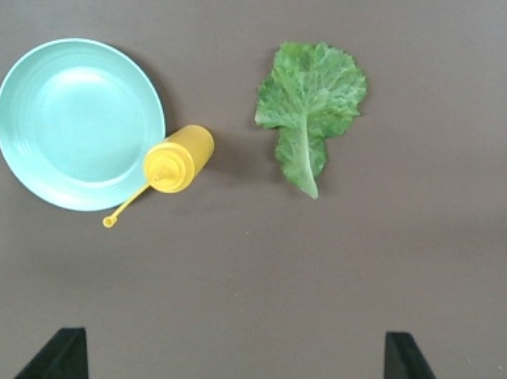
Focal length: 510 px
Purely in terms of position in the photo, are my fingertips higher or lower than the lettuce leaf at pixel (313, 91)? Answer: In the photo, the fingertips appear lower than the lettuce leaf at pixel (313, 91).
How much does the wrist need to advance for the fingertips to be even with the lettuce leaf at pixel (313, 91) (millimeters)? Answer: It's 418 mm.
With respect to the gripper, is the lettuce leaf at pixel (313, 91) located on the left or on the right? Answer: Right, I think.
